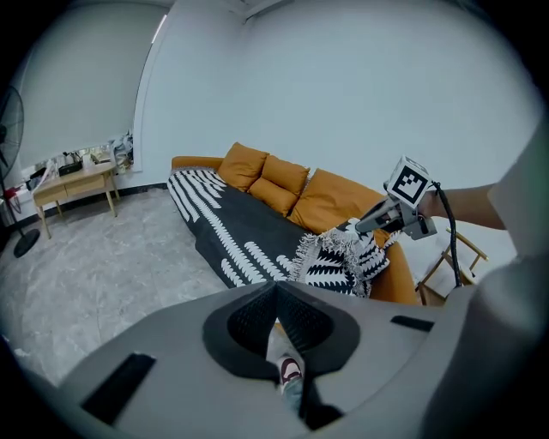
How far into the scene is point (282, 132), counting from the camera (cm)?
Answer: roughly 89.2 cm
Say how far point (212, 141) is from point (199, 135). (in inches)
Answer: roughly 7.7 in
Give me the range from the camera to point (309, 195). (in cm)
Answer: roughly 71.6 cm
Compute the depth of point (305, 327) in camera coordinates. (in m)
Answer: roughly 0.070 m
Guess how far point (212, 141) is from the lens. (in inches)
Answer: roughly 59.5 in
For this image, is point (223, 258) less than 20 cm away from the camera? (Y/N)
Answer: N
